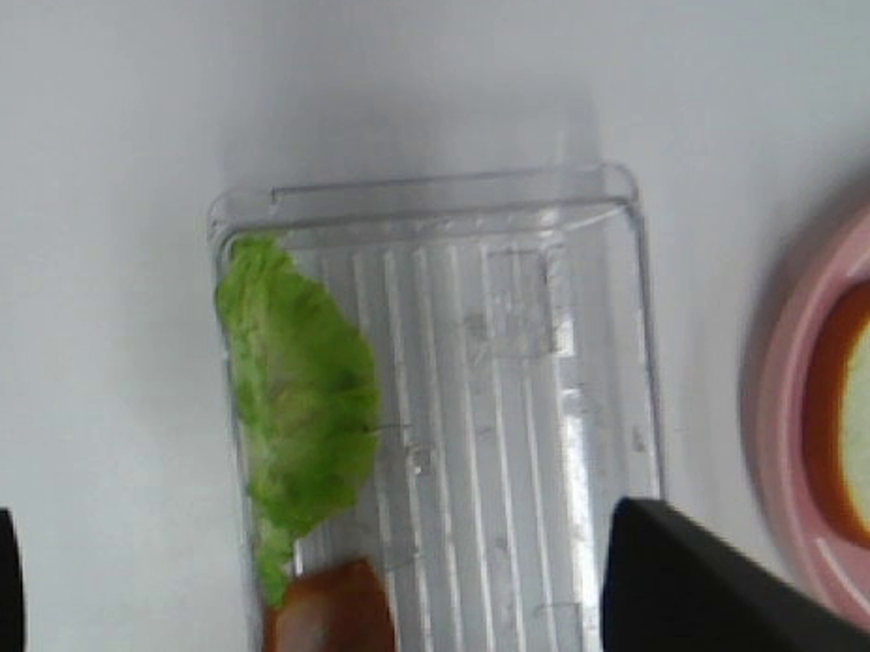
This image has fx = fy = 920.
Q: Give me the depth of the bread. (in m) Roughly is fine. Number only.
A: 0.32
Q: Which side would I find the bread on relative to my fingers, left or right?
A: right
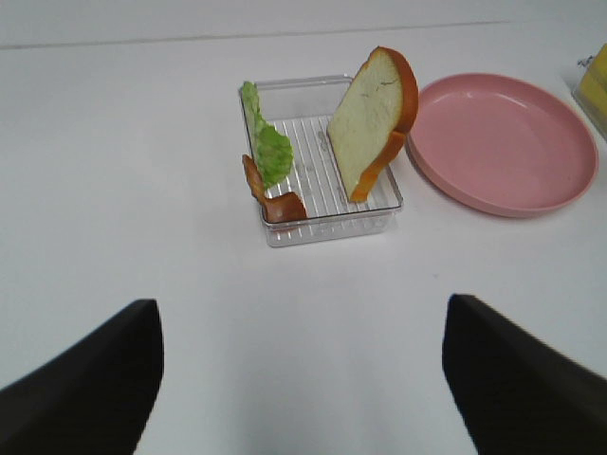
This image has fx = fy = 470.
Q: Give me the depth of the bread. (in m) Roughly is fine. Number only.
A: 0.44
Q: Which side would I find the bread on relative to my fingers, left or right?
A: right
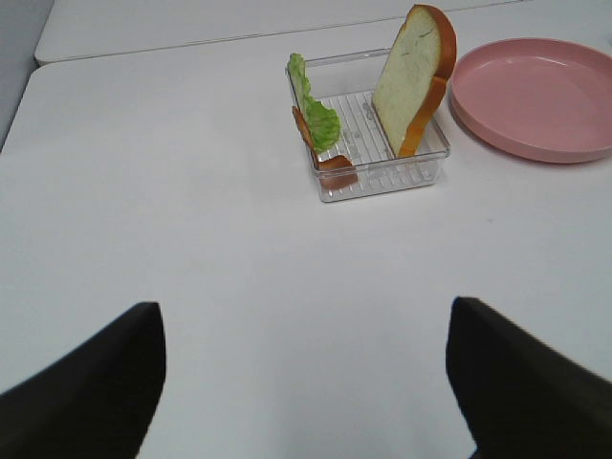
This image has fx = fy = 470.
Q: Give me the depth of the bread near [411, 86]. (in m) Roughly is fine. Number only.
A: 0.48
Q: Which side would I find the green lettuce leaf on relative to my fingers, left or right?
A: right
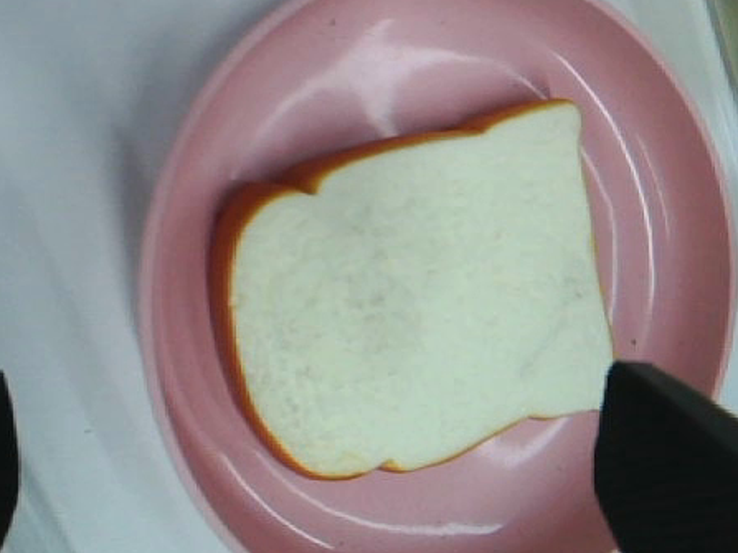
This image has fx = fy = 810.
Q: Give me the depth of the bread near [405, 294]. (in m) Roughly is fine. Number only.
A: 0.25
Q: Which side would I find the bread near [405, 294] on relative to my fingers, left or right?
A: right
